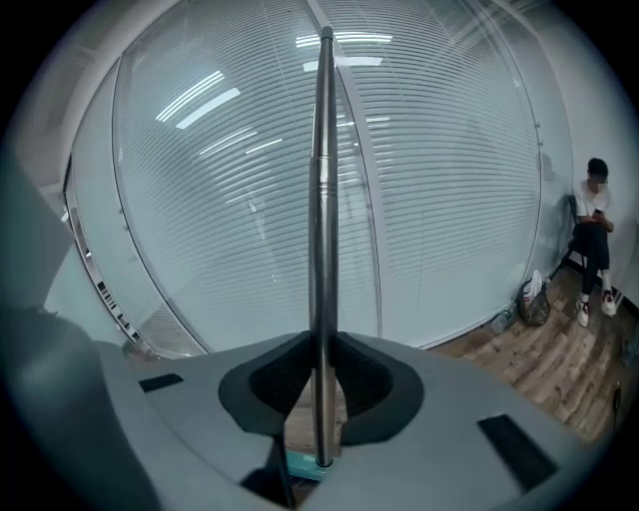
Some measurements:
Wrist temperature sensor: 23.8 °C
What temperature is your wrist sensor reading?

23.8 °C

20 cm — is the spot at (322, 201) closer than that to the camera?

Yes.

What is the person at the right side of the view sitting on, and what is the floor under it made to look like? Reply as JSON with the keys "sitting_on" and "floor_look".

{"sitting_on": "chair", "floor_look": "wood planks"}

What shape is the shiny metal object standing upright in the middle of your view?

It is a long, thin cylinder, like a pole.

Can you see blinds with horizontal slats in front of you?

Yes, there are blinds with horizontal slats in view.

